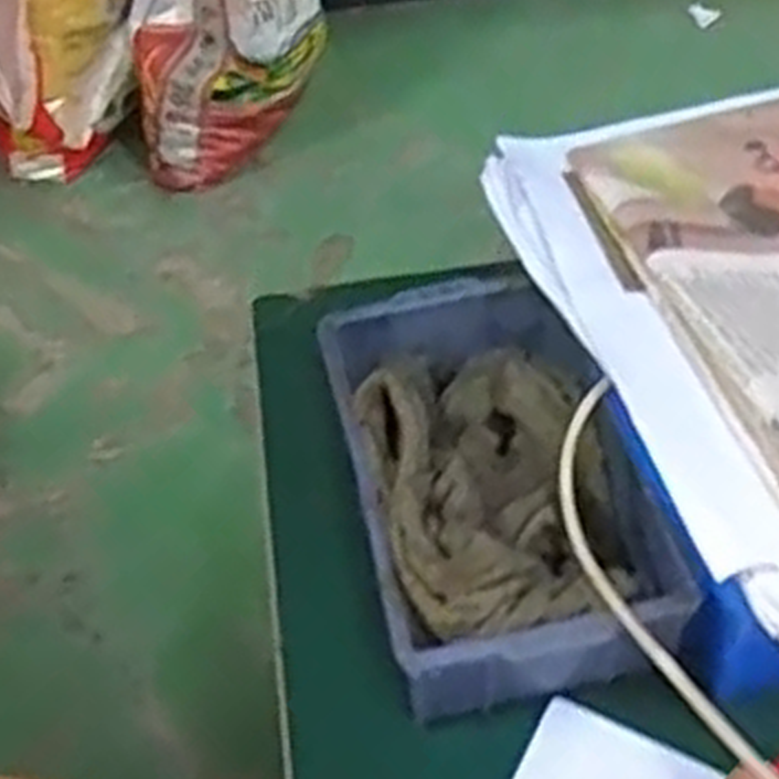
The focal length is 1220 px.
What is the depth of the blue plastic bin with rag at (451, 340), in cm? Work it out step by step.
Edges: (459, 275), (563, 694)
Actual size ~ 15.1 cm
Size in pixels = sqrt((563 - 459)**2 + (694 - 275)**2) = 432 px
Distance = focal length * actual size / size in pixels = 1220 * 15.1 / 432 = 42.6 cm
